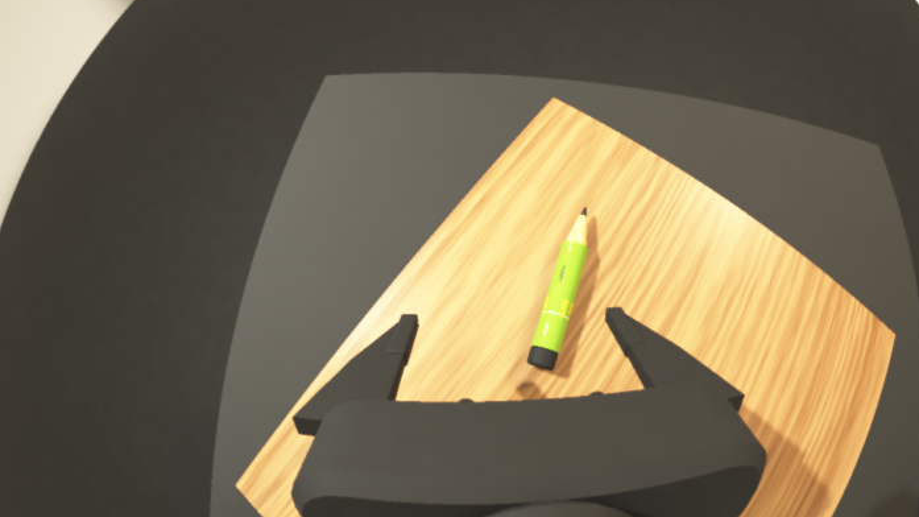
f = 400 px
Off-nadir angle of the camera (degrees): 21°
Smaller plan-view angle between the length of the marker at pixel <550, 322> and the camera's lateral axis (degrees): 70°
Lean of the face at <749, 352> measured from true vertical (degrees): 90°
